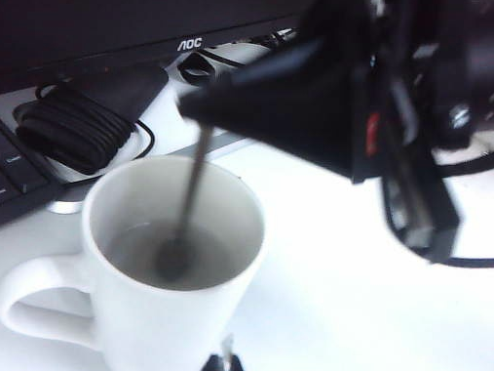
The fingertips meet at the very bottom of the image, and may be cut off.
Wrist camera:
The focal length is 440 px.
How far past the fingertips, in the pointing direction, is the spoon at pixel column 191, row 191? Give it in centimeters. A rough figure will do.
Around 14 cm.
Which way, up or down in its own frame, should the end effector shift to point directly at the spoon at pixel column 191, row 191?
Down.
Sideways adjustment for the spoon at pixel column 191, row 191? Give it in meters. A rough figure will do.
Left: 0.03 m.
